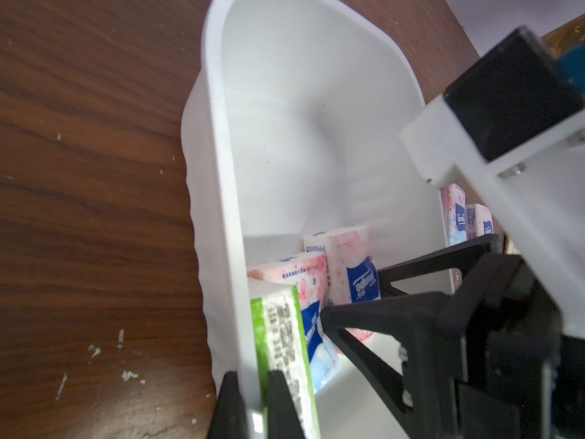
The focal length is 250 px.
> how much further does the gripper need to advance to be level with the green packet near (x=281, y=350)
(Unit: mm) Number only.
7
